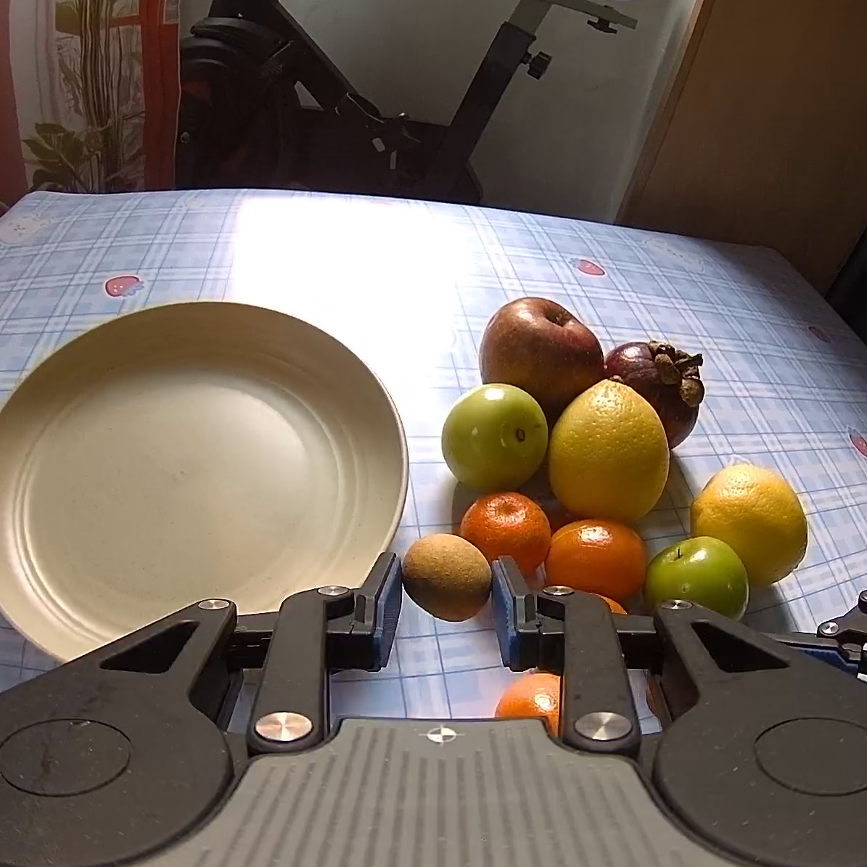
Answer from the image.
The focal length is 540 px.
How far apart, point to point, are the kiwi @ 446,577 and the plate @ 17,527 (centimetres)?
approx. 18.0 cm

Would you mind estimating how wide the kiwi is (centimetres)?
approx. 2.6 cm

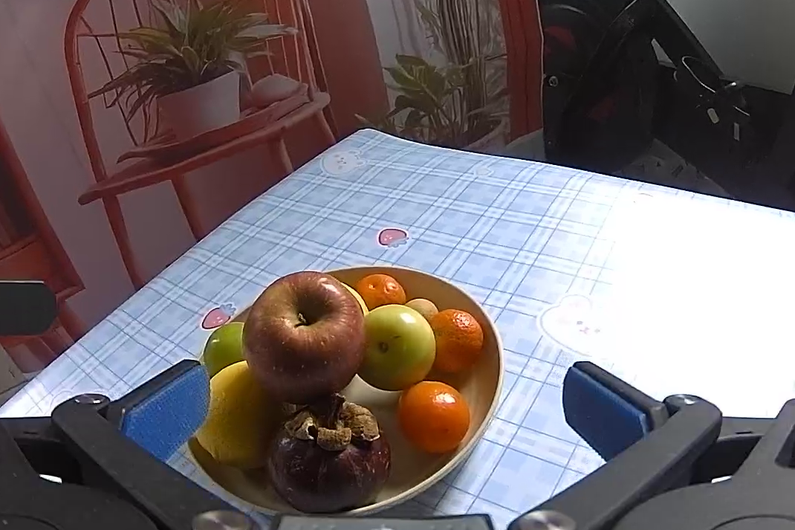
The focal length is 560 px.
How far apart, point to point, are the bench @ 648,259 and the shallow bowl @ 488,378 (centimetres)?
approx. 17.2 cm

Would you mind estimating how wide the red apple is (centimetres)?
approx. 6.0 cm

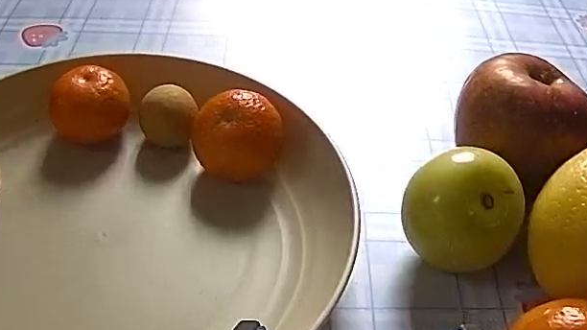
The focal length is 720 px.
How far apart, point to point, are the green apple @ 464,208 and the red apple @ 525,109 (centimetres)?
approx. 5.3 cm

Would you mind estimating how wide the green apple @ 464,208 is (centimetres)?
approx. 4.6 cm

